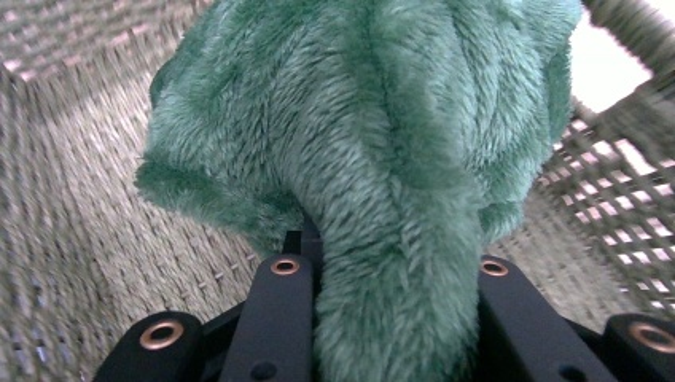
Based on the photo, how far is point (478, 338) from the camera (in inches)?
2.54

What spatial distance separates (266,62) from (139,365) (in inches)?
2.68

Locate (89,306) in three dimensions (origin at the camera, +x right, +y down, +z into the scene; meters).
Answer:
(-0.137, 0.064, 0.190)

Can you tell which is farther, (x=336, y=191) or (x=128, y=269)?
(x=128, y=269)

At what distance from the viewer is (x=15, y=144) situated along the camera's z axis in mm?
203

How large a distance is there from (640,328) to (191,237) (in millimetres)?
208

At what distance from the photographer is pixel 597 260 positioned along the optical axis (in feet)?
0.638

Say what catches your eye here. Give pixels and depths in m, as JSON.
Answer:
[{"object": "fuzzy toy", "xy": [374, 150], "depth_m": 0.072}]

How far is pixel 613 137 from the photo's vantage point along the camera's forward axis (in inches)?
5.71

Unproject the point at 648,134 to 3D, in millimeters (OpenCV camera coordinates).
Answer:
(119, -22, 131)

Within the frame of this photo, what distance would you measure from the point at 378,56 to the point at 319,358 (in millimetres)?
63

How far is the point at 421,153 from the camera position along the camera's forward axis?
71mm

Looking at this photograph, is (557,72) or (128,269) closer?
(557,72)

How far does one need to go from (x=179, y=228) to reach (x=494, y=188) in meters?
0.186

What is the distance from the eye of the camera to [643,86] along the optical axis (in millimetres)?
123

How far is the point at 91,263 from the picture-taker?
0.207 m

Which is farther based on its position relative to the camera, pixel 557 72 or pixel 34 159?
pixel 34 159

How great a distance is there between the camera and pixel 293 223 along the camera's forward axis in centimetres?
9.6
